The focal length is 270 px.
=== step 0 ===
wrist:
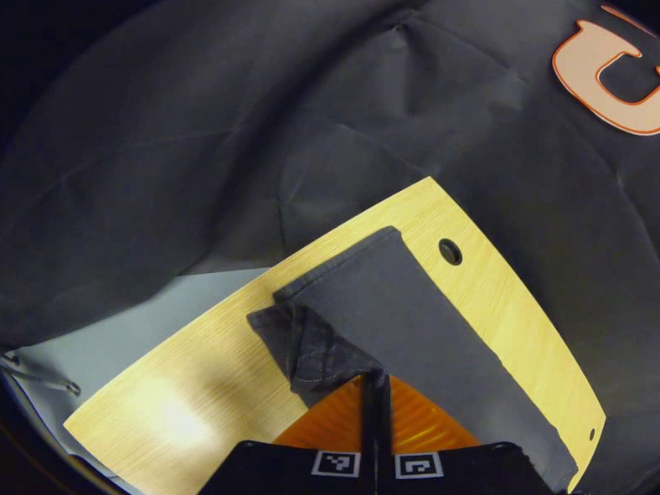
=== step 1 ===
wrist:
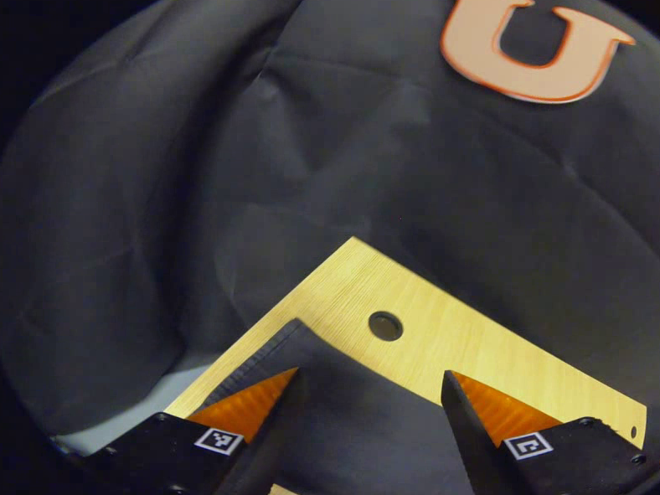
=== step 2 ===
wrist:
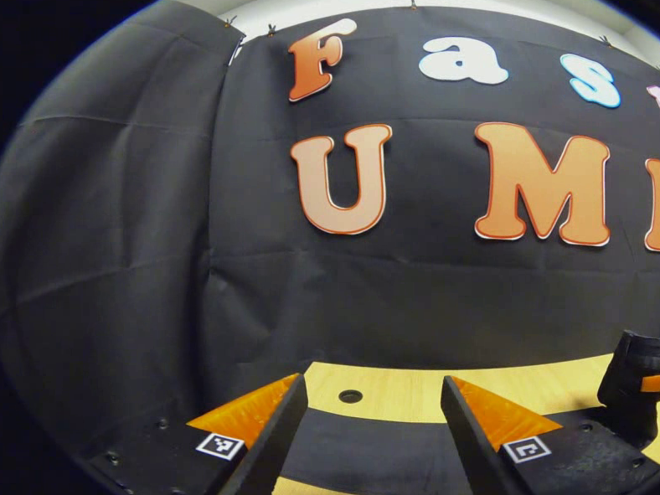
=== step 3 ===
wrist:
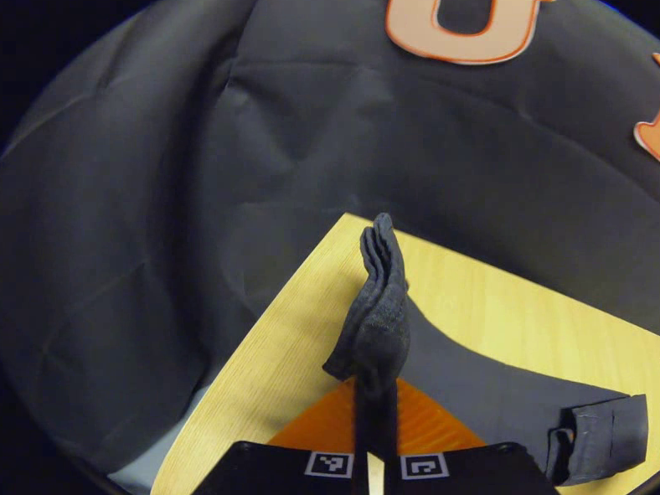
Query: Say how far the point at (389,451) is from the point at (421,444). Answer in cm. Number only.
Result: 1.3
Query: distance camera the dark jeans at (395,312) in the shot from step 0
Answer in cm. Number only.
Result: 32.8
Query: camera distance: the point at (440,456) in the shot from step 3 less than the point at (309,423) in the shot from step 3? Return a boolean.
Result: true
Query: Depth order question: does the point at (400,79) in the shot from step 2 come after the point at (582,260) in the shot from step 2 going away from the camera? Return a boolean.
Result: true
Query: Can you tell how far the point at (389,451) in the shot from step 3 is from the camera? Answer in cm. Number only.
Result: 6.5
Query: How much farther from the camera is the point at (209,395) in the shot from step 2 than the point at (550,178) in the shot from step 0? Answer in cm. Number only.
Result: 33.4
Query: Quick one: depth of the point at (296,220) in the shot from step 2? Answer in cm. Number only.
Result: 78.8
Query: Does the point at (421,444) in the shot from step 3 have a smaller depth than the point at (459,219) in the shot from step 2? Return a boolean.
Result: true
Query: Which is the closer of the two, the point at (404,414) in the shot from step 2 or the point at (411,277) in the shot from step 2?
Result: point at (404,414) in the shot from step 2
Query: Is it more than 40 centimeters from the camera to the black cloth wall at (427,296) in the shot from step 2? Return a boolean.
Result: true
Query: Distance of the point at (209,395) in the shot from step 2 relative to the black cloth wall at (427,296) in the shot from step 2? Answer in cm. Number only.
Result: 82.2
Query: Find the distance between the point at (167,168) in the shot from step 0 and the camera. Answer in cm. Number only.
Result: 48.0
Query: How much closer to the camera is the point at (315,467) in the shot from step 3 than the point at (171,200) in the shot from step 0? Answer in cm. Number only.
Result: 51.6
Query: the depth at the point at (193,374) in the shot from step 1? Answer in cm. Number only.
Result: 86.2
